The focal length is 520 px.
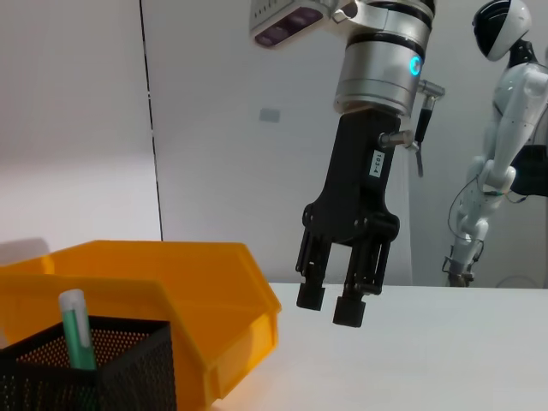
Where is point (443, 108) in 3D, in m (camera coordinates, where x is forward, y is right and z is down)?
(2.305, 0.767, -0.436)

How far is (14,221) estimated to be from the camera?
1.846 feet

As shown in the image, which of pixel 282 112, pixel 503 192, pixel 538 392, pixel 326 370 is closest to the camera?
pixel 538 392

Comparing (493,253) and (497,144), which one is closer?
(497,144)

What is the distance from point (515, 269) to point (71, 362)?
7.189 ft

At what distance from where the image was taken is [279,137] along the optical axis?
802mm

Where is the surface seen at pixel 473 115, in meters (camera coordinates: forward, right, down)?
(2.288, 0.890, -0.403)

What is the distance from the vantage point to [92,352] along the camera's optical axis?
325 millimetres

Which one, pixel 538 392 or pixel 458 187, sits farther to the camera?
pixel 458 187

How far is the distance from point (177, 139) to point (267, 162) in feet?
0.50

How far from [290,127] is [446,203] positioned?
5.671 feet

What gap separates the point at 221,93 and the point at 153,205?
0.21m

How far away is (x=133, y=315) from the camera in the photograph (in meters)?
0.39

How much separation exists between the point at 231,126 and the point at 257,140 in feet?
0.15

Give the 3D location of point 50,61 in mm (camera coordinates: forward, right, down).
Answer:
(624, -258, -174)

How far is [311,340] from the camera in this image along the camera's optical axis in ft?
1.84

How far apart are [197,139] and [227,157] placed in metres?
0.06

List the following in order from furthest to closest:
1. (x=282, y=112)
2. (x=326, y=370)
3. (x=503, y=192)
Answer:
(x=503, y=192)
(x=282, y=112)
(x=326, y=370)

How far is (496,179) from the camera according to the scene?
1.70 m

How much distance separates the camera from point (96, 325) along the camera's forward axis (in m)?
0.33

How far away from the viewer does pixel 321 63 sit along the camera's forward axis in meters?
0.78

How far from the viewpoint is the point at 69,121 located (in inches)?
25.73

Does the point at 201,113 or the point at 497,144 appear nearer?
the point at 201,113
